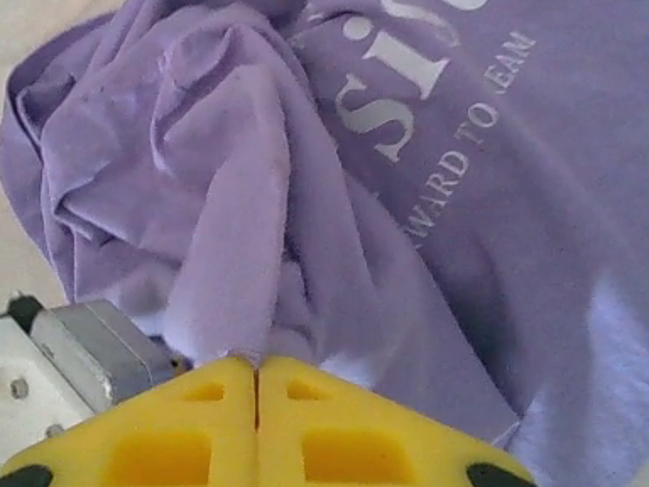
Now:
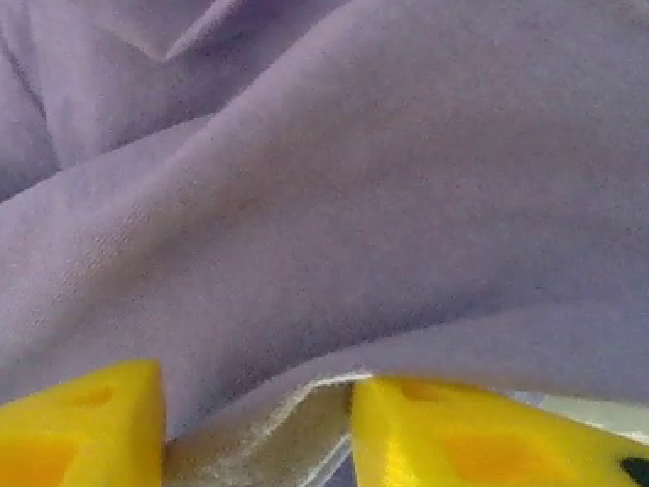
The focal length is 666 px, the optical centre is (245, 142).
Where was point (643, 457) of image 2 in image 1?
on the gripper
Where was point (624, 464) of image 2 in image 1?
on the gripper
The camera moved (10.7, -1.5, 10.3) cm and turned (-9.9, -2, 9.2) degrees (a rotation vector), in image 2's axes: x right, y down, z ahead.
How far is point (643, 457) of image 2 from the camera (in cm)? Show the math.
Match in image 1: it moves with the camera, so can't triangulate
Depth ≈ 6.3 cm
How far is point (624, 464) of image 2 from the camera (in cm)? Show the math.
Match in image 1: it moves with the camera, so can't triangulate
Depth ≈ 6.2 cm
